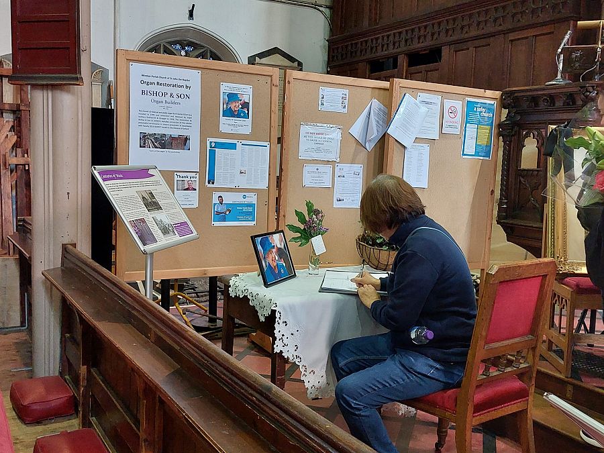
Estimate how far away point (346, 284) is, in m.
2.760
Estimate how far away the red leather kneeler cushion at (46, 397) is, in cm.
267.6
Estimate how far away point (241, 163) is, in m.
3.150
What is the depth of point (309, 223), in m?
2.949
